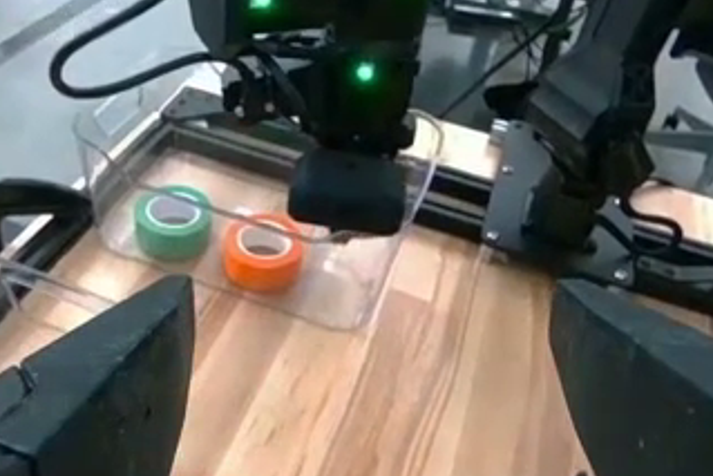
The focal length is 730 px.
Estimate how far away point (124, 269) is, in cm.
56.7
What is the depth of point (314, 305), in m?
0.562
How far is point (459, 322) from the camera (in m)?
0.567
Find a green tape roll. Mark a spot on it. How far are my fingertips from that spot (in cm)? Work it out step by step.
Where the fingertips would meet: pixel (378, 326), depth ≈ 11.0 cm
Green tape roll: pixel (168, 222), depth ≈ 59.2 cm
Forward = object depth − fingertip depth = 59.2 − 11.0 = 48.2 cm
Right of the fingertips ≈ -12.6 cm
Down from the fingertips ≈ -0.1 cm
Straight-line distance = √(forward² + right² + down²) = √(48.2² + (-12.6)² + (-0.1)²) = 49.8 cm
